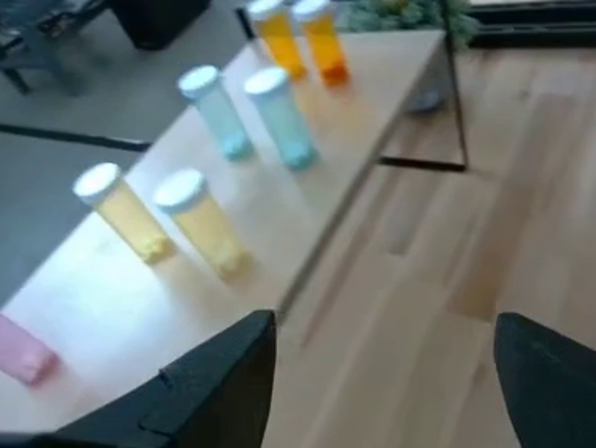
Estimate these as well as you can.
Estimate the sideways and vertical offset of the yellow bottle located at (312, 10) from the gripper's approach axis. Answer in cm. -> 3.7 centimetres left / 9.2 centimetres up
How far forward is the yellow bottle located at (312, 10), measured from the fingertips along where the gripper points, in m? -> about 0.290 metres
